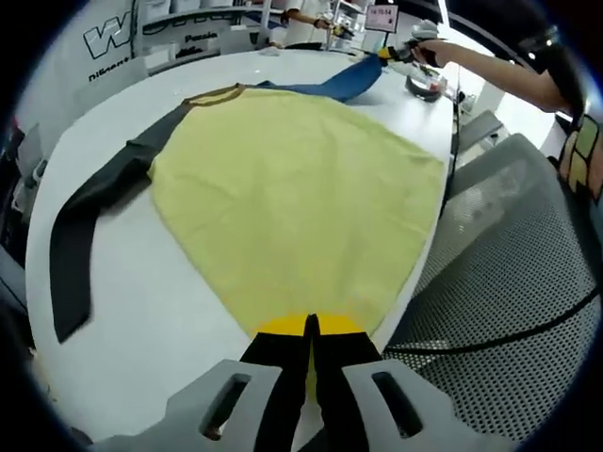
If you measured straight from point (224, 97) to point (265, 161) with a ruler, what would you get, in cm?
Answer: 22.5 centimetres
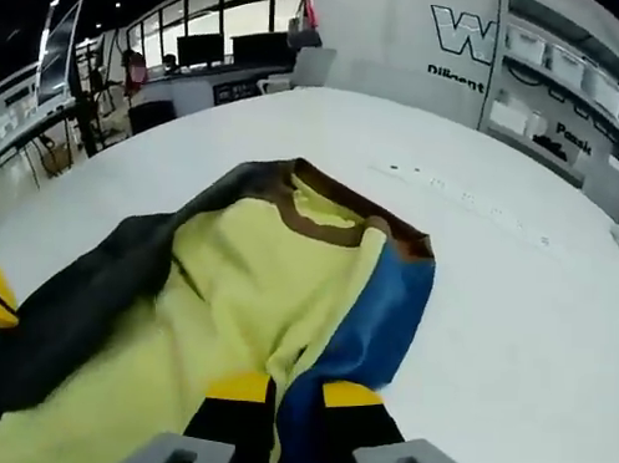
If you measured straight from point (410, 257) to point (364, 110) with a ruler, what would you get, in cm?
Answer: 55.7 centimetres
